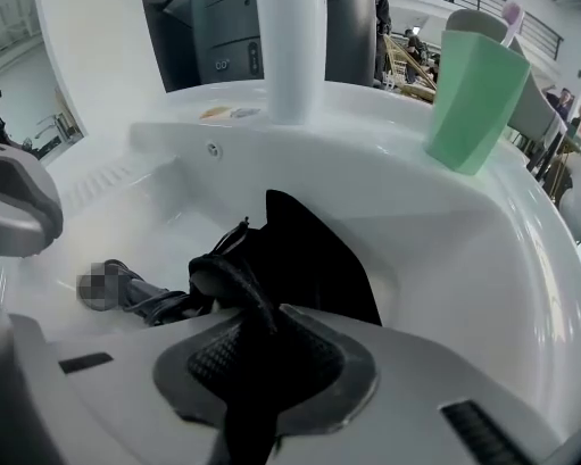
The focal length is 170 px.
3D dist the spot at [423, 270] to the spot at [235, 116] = 10.1 inches.
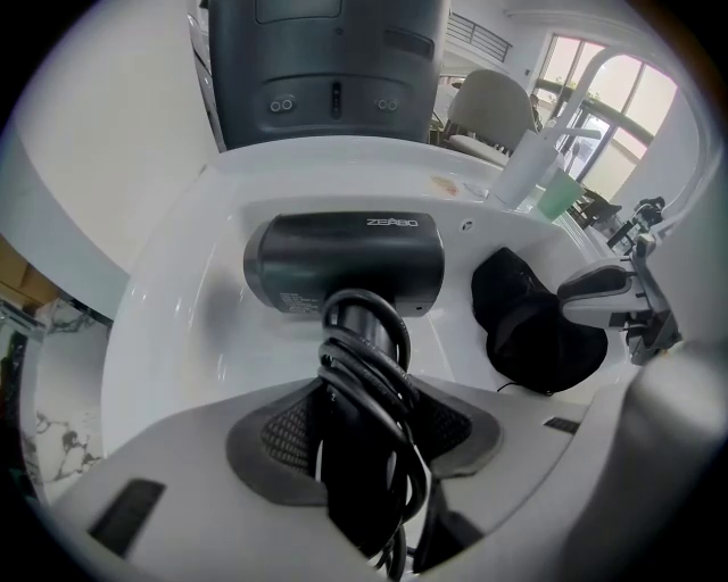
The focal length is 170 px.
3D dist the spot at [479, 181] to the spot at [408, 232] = 9.5 inches.
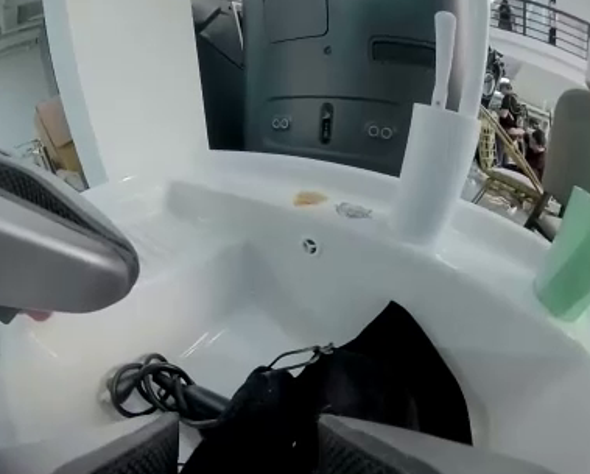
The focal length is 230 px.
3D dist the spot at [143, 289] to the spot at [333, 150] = 19.4 inches.
